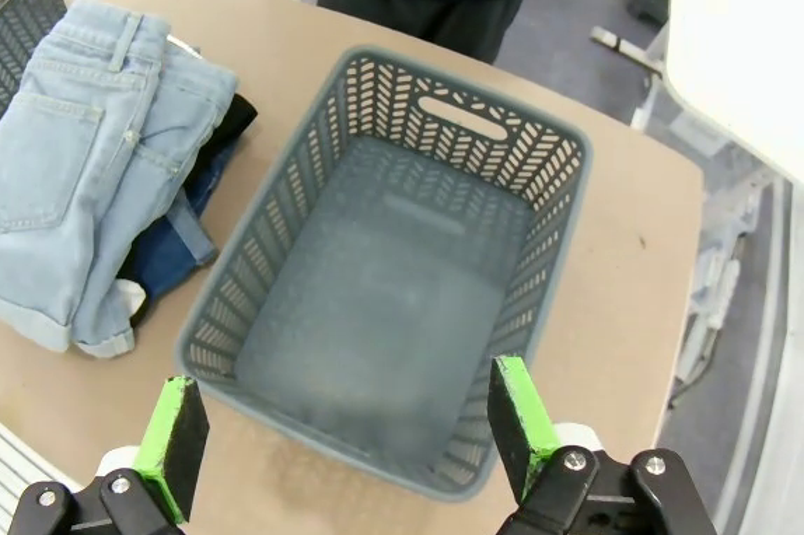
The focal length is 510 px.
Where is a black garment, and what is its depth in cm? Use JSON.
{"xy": [471, 28], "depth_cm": 77.0}
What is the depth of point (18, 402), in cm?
40.9
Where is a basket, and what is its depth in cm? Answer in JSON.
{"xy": [392, 255], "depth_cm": 47.2}
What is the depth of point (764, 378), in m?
1.301
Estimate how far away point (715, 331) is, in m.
1.369
